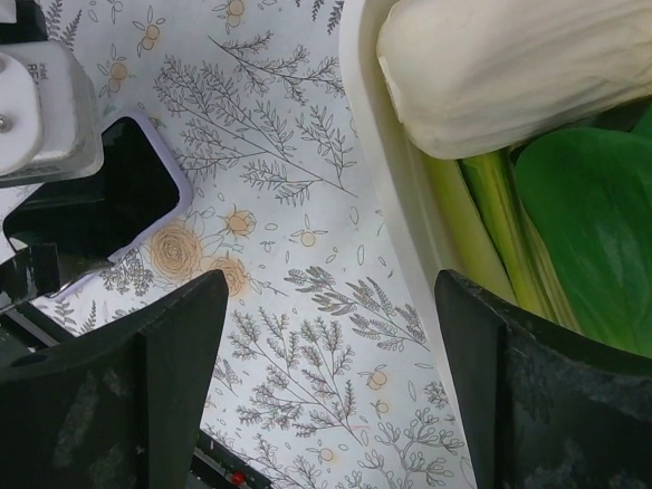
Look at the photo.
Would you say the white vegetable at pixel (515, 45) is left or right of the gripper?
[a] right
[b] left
a
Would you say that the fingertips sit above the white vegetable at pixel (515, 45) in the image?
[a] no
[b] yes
a
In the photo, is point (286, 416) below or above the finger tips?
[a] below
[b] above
a
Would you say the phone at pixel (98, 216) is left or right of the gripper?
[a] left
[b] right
a
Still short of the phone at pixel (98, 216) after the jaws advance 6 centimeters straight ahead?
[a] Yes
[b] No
a
